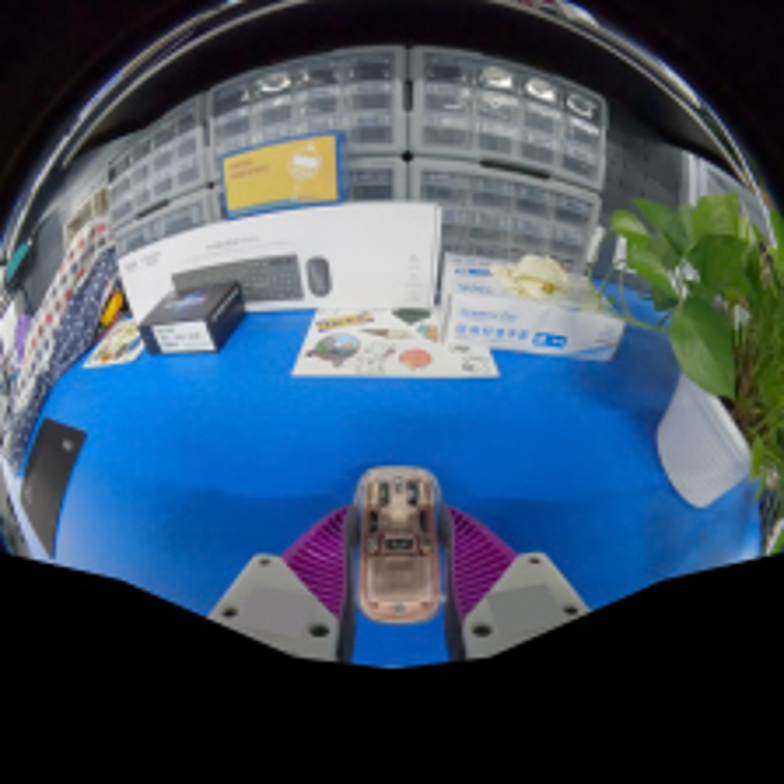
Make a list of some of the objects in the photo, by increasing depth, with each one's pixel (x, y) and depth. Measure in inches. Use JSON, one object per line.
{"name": "yellow box", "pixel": [309, 169], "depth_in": 10.4}
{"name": "small black box", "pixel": [197, 320], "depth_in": 12.0}
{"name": "clear plastic drawer cabinet", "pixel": [365, 176], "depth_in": 12.7}
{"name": "white keyboard box", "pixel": [348, 253], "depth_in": 13.4}
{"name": "sticker sheet", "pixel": [341, 344], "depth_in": 13.4}
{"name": "clear plastic drawer cabinet", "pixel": [495, 215], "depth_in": 13.9}

